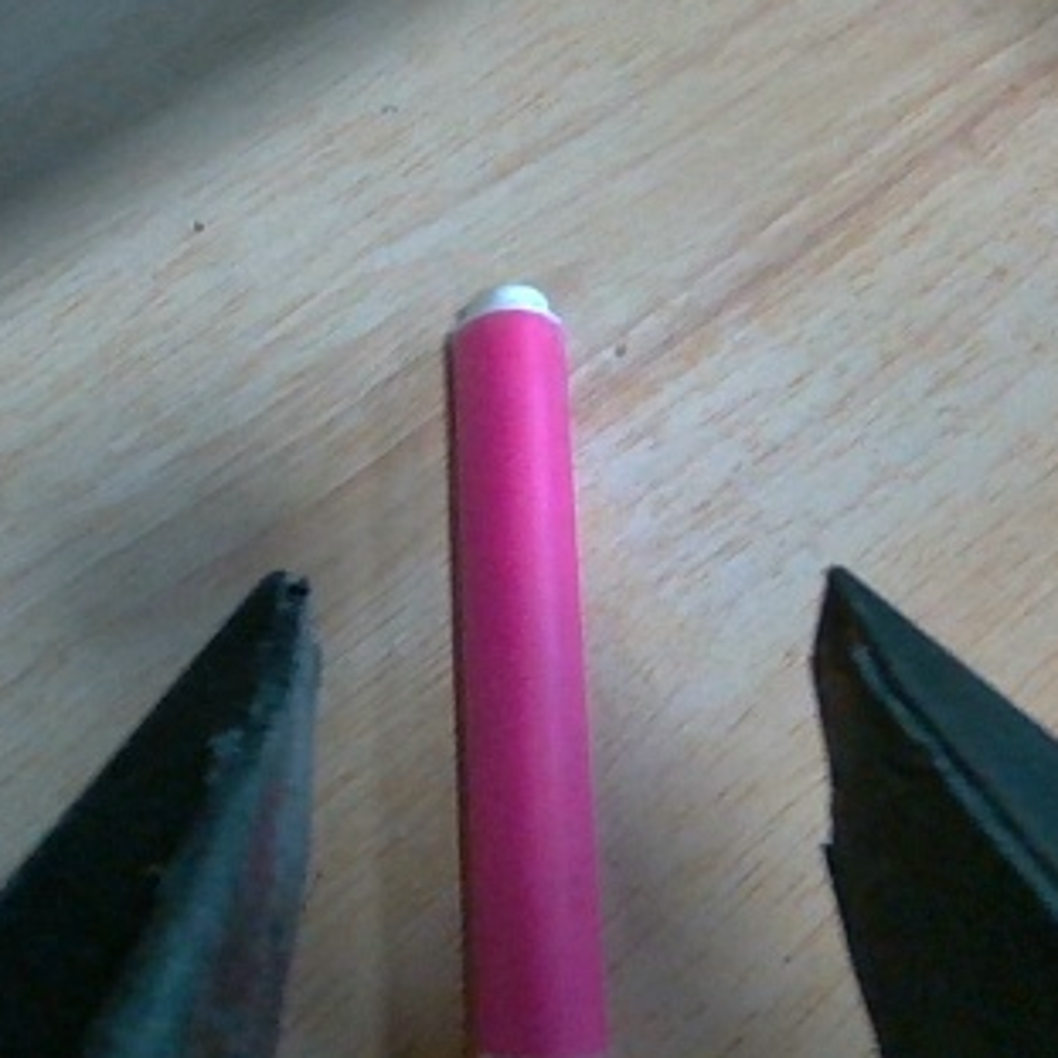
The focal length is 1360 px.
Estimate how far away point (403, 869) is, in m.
0.172
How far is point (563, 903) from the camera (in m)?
0.164
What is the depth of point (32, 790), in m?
0.175
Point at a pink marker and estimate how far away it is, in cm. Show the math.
Position in the image: (522, 634)
Opposite edges: (459, 729), (585, 721)
Size in pixels = √((585 − 459)² + (729 − 721)²) = 126 px
Actual size ≈ 1.6 cm
Depth = focal length × actual size / size in pixels = 1360 × 1.6 / 126 = 17.3 cm
